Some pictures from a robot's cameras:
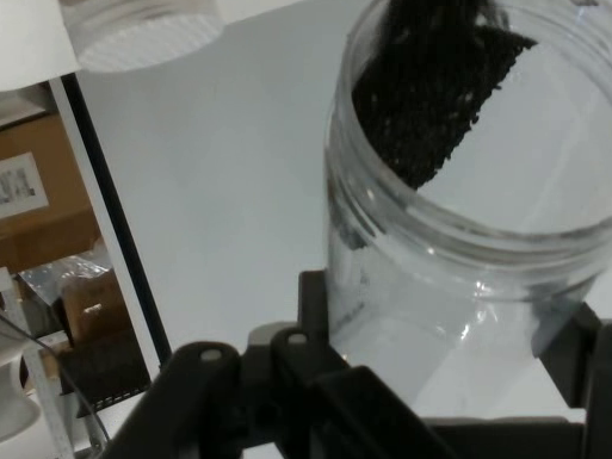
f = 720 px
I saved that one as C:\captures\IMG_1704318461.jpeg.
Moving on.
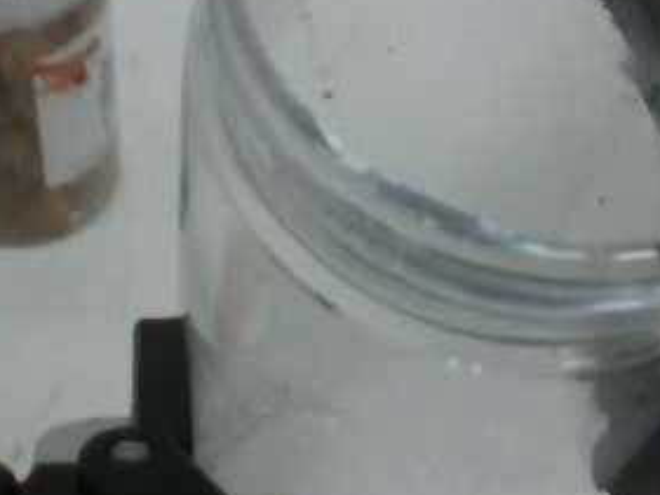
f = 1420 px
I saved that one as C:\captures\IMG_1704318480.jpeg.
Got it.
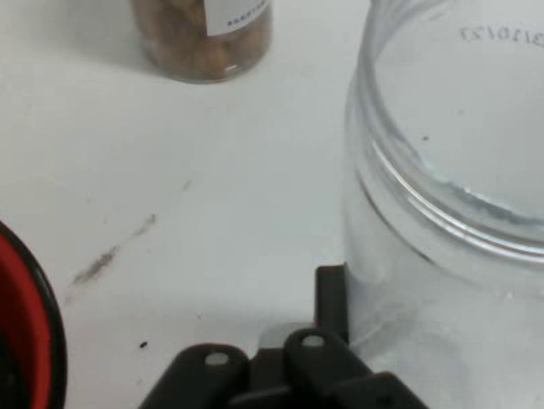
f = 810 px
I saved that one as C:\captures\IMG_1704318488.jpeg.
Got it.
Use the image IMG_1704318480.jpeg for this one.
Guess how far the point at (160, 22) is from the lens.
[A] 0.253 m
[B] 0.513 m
[B] 0.513 m
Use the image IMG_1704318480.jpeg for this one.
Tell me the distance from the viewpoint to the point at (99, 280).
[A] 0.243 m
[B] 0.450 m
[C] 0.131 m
[B] 0.450 m
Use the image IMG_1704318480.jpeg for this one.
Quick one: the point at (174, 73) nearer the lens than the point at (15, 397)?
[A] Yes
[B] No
[B] No
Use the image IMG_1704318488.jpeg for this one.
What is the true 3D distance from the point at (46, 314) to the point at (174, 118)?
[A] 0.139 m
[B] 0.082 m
[A] 0.139 m
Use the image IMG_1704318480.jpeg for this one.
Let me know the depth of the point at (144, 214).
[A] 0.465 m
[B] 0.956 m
[A] 0.465 m
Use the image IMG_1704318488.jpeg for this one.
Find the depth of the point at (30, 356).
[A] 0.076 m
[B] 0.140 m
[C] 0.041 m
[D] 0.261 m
[D] 0.261 m
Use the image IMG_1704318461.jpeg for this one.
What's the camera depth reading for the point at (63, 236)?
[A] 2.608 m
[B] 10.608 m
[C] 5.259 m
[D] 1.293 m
[D] 1.293 m
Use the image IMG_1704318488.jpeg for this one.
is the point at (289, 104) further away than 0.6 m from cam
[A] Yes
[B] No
[B] No
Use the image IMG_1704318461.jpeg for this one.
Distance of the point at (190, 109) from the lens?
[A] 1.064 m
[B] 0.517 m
[A] 1.064 m
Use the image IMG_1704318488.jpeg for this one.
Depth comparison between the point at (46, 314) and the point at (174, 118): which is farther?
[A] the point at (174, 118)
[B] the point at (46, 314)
[A] the point at (174, 118)
